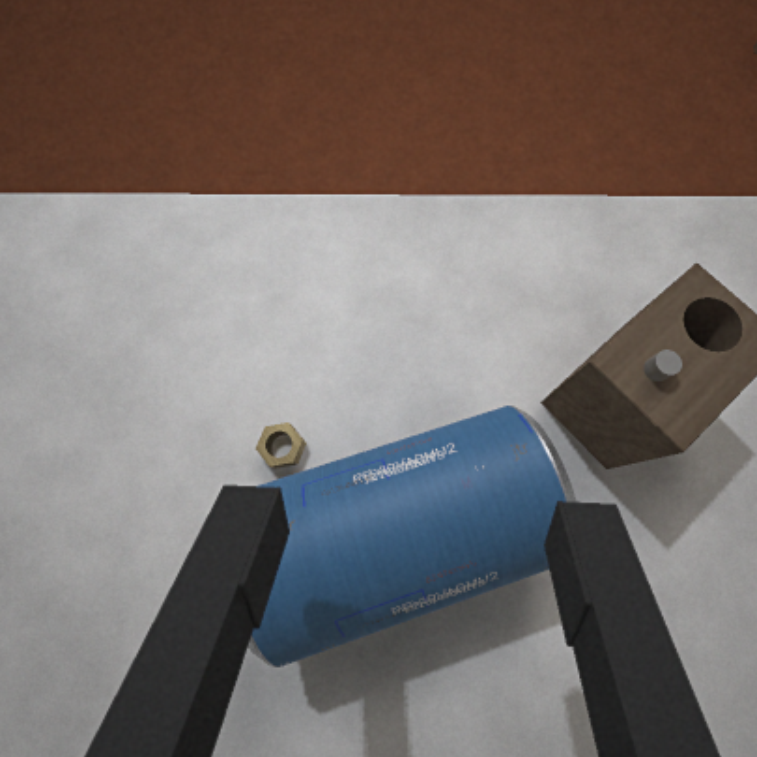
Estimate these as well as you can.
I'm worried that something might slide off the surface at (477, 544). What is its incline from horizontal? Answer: about 23 deg
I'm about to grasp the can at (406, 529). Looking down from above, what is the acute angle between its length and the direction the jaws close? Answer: about 21 deg
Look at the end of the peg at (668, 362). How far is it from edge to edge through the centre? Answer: about 0.009m
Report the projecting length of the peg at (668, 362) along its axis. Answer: about 0.008m
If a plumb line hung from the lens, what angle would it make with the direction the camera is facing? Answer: about 17 deg
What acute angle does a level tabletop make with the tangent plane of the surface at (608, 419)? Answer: about 90 deg
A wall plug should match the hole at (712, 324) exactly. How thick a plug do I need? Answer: about 0.023m
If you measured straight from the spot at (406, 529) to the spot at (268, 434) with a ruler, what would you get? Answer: about 0.096m
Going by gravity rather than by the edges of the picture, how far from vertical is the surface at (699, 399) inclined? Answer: about 90 deg
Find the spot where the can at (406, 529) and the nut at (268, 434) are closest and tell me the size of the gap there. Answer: about 0.015m
